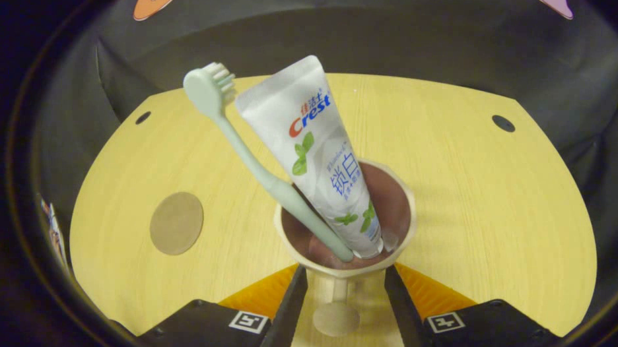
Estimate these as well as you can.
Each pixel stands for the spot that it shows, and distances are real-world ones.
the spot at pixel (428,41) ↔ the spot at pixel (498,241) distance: 406 millimetres.
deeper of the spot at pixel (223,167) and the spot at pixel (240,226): The spot at pixel (223,167).
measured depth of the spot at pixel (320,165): 96 millimetres.
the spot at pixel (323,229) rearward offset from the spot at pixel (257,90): 50 millimetres.
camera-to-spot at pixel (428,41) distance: 280 millimetres.
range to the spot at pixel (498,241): 157 millimetres.
